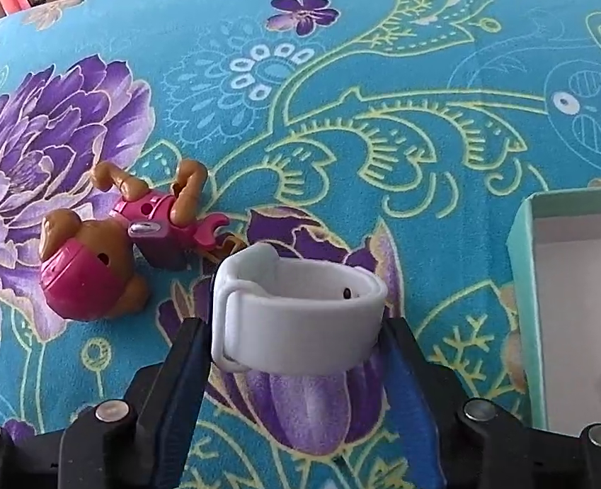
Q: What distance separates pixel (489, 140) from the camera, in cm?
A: 17.6
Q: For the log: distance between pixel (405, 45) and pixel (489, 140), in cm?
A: 7.3
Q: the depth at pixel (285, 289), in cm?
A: 13.6
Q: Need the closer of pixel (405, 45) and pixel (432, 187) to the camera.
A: pixel (432, 187)
